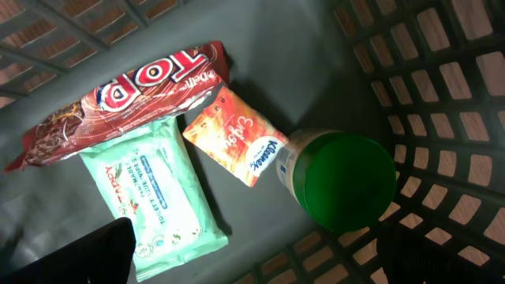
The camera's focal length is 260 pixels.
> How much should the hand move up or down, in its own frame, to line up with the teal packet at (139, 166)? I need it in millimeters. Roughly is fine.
38 down
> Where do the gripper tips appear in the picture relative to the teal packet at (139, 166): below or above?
Below.
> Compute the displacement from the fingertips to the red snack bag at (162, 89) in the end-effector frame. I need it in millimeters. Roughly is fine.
71 left, 22 up and 125 forward
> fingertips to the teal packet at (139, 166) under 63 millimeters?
No.
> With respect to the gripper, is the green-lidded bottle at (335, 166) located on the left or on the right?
right
